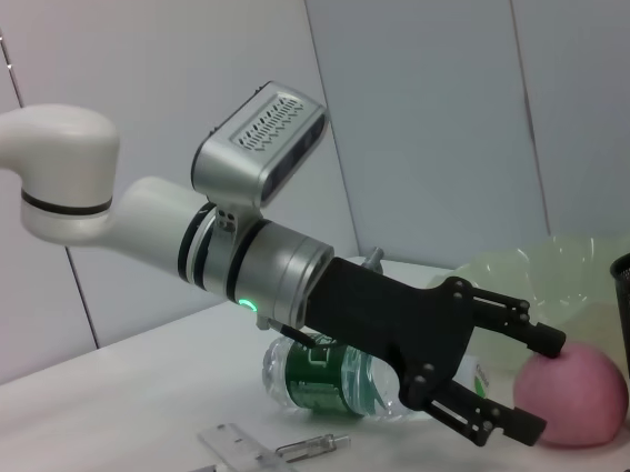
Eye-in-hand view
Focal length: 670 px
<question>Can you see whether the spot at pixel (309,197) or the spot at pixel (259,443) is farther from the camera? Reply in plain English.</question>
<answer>Out of the spot at pixel (309,197) and the spot at pixel (259,443), the one further from the camera is the spot at pixel (309,197).</answer>
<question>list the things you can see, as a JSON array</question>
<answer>["robot arm", "black gripper", "camera module", "plastic bottle", "pinkish-red round fruit", "pale green wavy-edged bowl", "pen-like object", "black object at right edge", "white table", "pale wall panels"]</answer>
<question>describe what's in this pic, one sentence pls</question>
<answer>A white and silver robot arm with a black two-fingered gripper reaches over a white table holding a plastic bottle, a pinkish-red round fruit and a few other items.</answer>
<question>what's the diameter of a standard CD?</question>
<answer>120 mm</answer>
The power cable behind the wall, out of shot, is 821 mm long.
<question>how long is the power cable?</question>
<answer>The power cable is 821 mm long.</answer>
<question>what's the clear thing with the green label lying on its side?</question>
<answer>A plastic bottle</answer>
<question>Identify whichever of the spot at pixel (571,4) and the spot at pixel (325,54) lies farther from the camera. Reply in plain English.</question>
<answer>Between the spot at pixel (571,4) and the spot at pixel (325,54), the greater distance from the camera belongs to the spot at pixel (325,54).</answer>
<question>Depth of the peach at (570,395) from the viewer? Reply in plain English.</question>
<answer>By my estimate, the peach at (570,395) is 39.5 centimetres from the camera.</answer>
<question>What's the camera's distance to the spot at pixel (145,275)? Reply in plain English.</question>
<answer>Along the camera's viewing axis, the spot at pixel (145,275) is 89.2 centimetres out.</answer>
